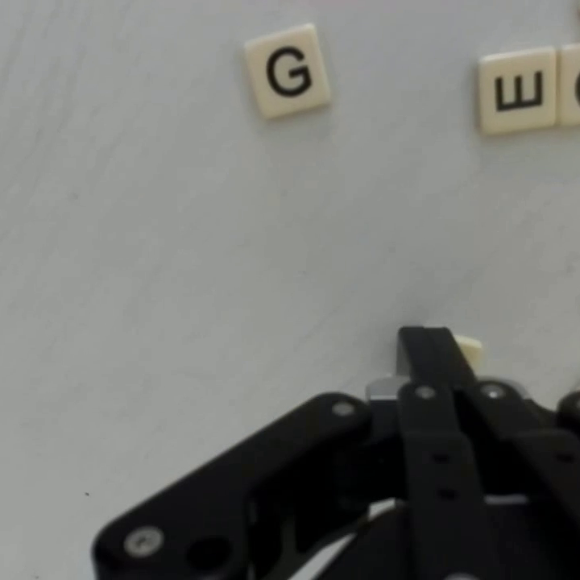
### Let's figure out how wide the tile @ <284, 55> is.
1.9 cm

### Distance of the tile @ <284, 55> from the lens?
14.5 cm

